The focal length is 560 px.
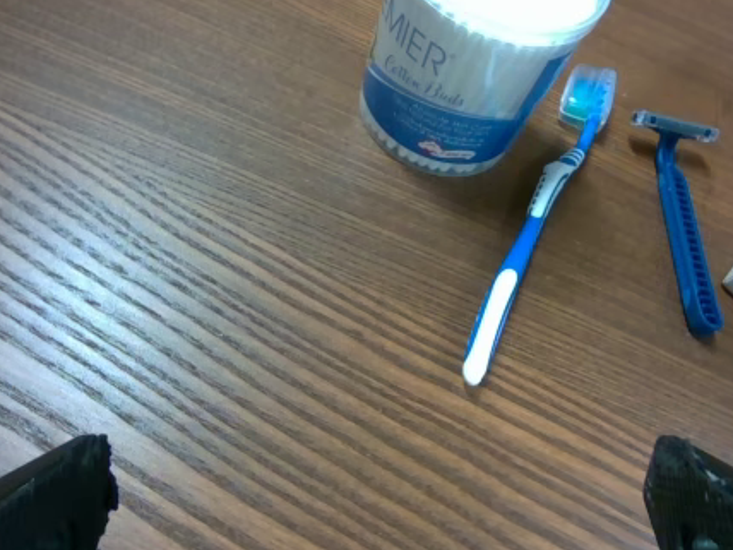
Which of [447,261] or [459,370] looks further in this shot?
[447,261]

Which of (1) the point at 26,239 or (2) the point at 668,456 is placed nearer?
(2) the point at 668,456

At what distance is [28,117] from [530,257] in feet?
0.694

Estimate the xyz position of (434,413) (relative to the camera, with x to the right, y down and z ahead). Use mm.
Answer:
(24, 49, 197)

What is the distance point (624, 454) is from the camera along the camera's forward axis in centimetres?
20.3

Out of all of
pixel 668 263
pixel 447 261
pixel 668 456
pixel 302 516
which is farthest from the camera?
pixel 668 263

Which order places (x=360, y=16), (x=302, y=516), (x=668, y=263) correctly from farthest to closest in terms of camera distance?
1. (x=360, y=16)
2. (x=668, y=263)
3. (x=302, y=516)

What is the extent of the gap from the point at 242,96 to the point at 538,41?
129 mm

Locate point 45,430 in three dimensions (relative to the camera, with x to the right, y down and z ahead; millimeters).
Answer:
(-98, 48, 173)

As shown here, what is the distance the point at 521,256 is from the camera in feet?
0.731

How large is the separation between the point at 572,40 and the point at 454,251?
9.0 centimetres

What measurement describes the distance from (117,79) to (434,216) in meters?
0.147

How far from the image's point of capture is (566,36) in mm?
188

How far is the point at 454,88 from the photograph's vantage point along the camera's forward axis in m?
0.203

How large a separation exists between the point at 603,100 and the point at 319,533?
23.8 centimetres

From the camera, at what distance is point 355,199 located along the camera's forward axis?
233 mm

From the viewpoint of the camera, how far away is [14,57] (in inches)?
9.21

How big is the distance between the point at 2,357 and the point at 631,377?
225 mm

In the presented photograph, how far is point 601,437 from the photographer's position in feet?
0.671

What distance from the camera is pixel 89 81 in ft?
0.772

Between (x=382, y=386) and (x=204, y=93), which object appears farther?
(x=204, y=93)

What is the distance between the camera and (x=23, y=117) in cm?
22.1

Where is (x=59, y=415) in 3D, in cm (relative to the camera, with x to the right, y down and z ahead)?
(-9.6, 4.4, 17.6)
